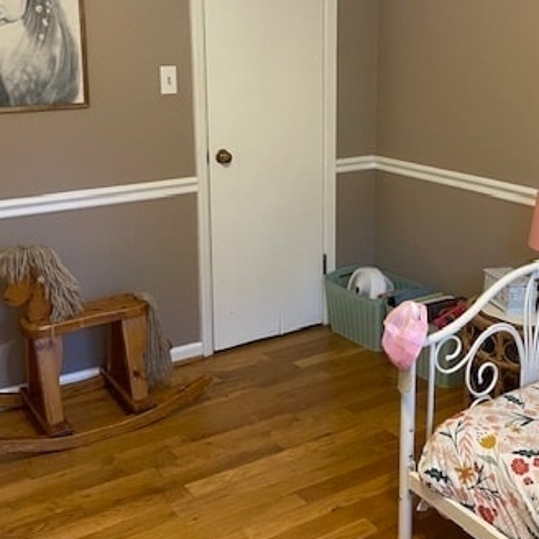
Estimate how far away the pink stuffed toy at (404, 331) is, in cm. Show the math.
Edges: (409, 300), (401, 370)
True size: about 19.2 cm
Size in the image = sqrt((409 - 401)^2 + (370 - 300)^2) = 70 px
Focal length: about 830 px
Distance from the camera = focal length * true size / size in the image = 830 * 19.2 / 70 = 227.7 cm
